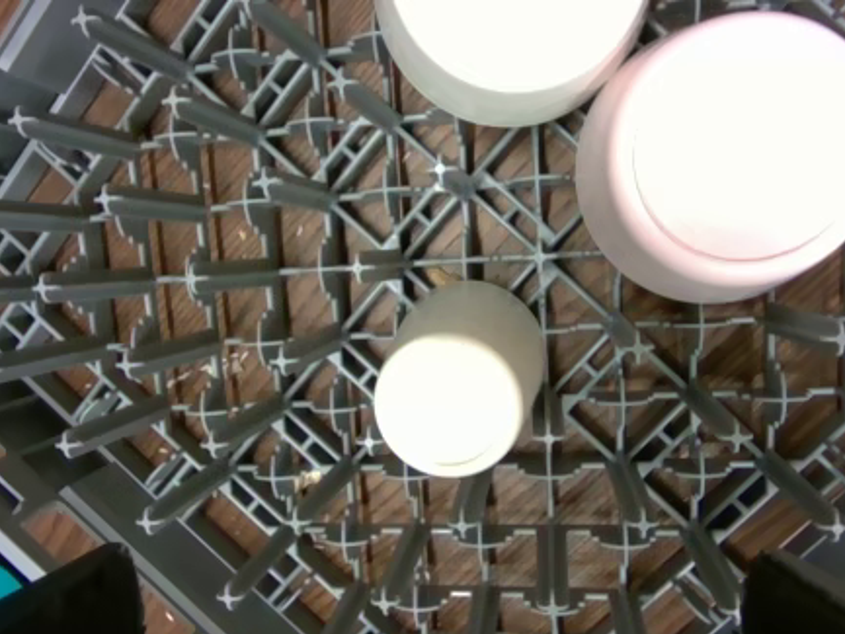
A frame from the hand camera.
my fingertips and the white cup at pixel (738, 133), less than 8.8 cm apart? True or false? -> False
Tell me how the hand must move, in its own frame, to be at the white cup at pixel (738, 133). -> 10.5 cm to the right, then 4.8 cm up, then 16.5 cm forward
